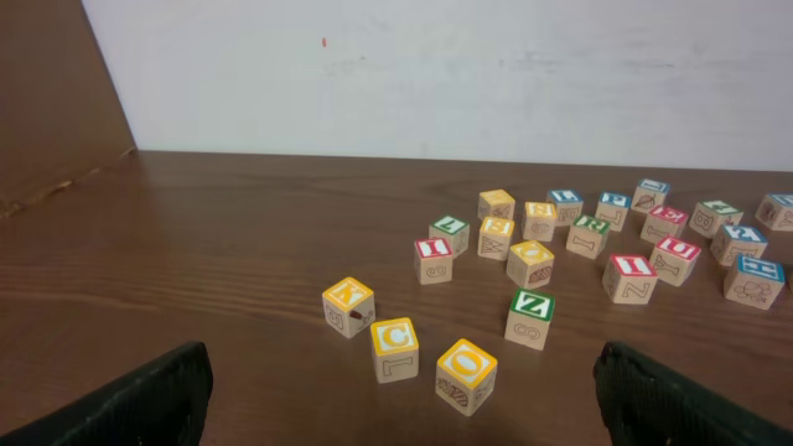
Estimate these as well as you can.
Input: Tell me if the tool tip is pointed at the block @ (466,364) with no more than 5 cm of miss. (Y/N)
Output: N
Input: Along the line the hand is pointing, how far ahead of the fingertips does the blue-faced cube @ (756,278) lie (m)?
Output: About 0.202 m along the axis.
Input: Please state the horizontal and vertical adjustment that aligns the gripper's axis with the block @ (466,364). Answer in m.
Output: To center the block @ (466,364) on the tool axis, the gripper moves 0.043 m to the right and 0.123 m down.
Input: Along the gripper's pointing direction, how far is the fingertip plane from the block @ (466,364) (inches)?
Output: 4.7 in or so.
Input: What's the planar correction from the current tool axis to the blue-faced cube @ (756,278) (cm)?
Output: Shift 29.1 cm to the right and 11.1 cm down.
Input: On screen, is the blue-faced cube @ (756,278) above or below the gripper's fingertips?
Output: The blue-faced cube @ (756,278) appears above the gripper's fingertips in the camera image.
